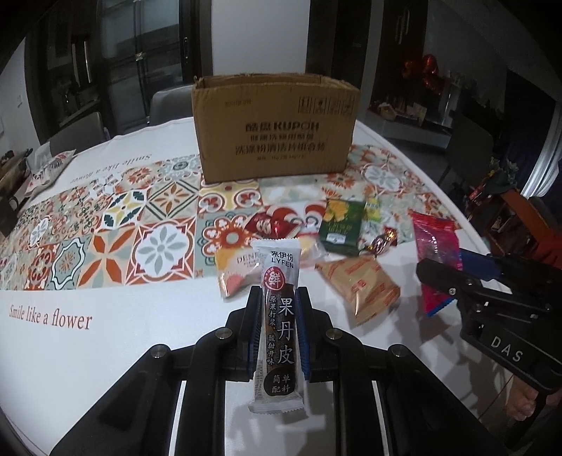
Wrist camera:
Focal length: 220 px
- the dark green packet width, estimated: 1.9 inches
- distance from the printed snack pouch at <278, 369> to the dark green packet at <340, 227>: 7.3 inches
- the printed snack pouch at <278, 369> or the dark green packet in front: The printed snack pouch
